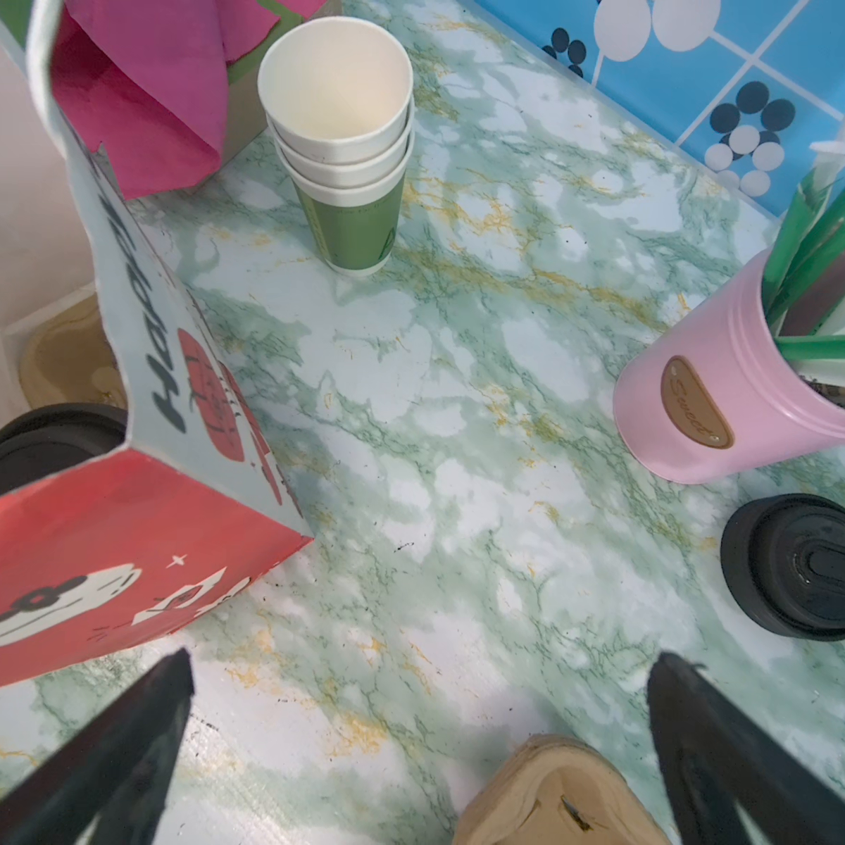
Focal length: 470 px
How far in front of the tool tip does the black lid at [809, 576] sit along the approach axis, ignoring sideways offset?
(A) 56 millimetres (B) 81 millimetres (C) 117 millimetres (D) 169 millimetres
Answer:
(D) 169 millimetres
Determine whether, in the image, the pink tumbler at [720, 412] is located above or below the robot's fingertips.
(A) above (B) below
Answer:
(A) above
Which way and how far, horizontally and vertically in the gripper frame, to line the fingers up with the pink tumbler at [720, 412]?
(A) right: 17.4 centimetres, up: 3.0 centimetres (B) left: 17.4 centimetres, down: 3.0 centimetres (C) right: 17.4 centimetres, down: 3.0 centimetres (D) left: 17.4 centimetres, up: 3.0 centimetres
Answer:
(C) right: 17.4 centimetres, down: 3.0 centimetres
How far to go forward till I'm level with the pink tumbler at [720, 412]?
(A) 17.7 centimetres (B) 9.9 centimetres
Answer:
(A) 17.7 centimetres
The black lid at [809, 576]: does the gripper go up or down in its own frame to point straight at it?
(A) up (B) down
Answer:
(B) down
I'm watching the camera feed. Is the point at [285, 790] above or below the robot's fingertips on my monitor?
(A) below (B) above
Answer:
(A) below
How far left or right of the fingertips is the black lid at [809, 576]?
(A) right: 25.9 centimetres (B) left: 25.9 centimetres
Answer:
(A) right: 25.9 centimetres
